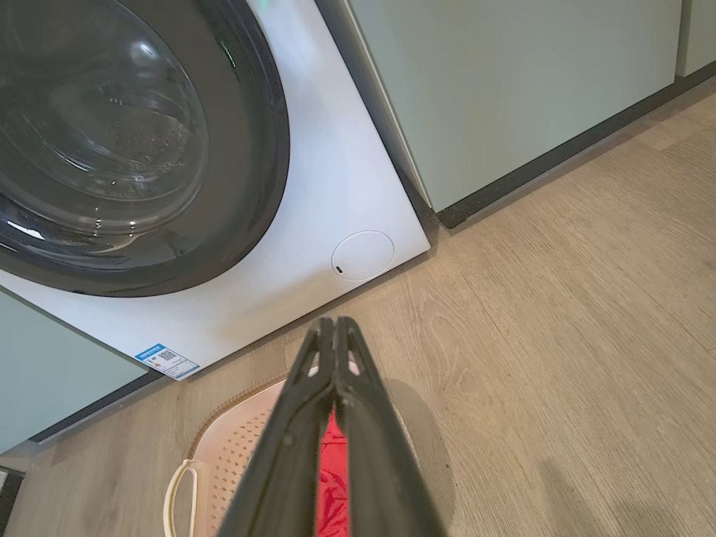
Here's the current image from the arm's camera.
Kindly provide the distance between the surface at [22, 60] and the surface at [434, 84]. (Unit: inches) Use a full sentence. In the real scene, the surface at [22, 60] and the surface at [434, 84] are separated by 19.2 inches, point to point.
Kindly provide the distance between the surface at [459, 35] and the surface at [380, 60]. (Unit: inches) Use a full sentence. In the real scene, the surface at [459, 35] and the surface at [380, 60] are separated by 4.1 inches, point to point.
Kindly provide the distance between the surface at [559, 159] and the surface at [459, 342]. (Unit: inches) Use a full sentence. In the real scene, the surface at [559, 159] and the surface at [459, 342] are separated by 14.2 inches, point to point.
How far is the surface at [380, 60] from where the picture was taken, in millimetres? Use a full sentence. From the lens, the surface at [380, 60] is about 462 millimetres away.
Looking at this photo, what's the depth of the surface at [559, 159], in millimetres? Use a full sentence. From the lens, the surface at [559, 159] is about 647 millimetres away.
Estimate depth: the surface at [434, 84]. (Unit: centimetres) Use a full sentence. The estimated depth of the surface at [434, 84] from the camera is 49.9 centimetres.
